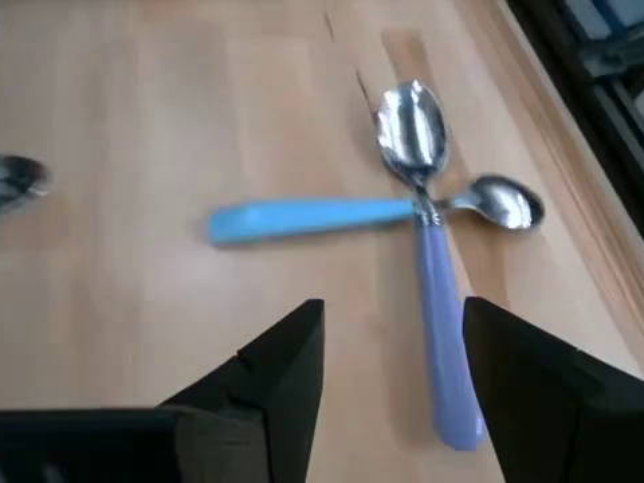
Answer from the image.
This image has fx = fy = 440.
- Give me the range from the camera to the lavender-handled spoon seen at (440, 322). Use cm.
- 16.9 cm
- Where is the lavender-handled spoon seen at (440, 322) vertically relative to where my hand is pointing, in the wrist camera image? Use cm.
- 3.3 cm down
- How far away along the pointing direction is the blue-handled spoon seen at (307, 219) from the gripper fingertips? Use cm.
- 7.7 cm
